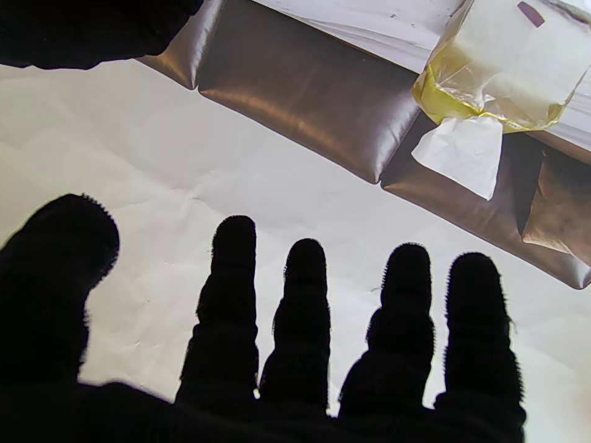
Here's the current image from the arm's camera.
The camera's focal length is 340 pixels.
Who's closer to the camera, the spot at pixel (337,119) or the spot at pixel (260,308)?
The spot at pixel (337,119)
Who's closer to the camera, the spot at pixel (570,130) or the spot at pixel (189,272)?
The spot at pixel (570,130)
Who's closer to the camera, the spot at pixel (543,186) or the spot at pixel (108,310)?
The spot at pixel (543,186)
What's the distance from my viewpoint to the spot at pixel (117,186)?
0.690 m
From the spot at pixel (189,272), how far is the spot at pixel (108,310)?
0.235 m
Distance, the spot at pixel (543,186) to the spot at pixel (337,119)?
0.367 m
